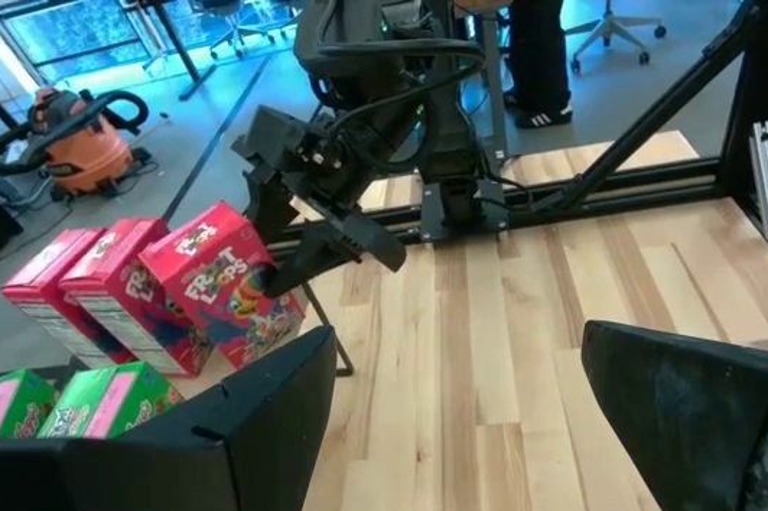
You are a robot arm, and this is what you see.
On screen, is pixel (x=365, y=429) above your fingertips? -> No.
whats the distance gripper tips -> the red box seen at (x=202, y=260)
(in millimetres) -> About 276 mm straight-line.
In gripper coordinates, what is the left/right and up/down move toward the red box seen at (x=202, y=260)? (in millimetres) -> Go 162 mm left and 56 mm down.
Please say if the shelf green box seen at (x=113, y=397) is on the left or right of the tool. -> Left!
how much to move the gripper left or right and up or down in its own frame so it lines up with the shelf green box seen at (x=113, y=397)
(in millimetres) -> Move 165 mm left and 90 mm down.
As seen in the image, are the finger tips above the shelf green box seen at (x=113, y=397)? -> Yes.
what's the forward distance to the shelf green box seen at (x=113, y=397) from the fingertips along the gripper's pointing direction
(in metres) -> 0.103 m forward.
